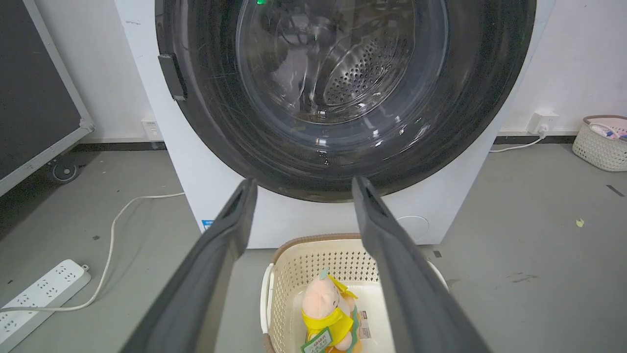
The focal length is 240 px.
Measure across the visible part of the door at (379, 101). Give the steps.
Physical span ≈ 48.2 cm
Opposite edges: (176, 101), (506, 101)
Span in the image = 506 − 176 = 330 px
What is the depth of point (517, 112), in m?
0.97
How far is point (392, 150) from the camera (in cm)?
40.0
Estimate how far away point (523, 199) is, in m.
0.79
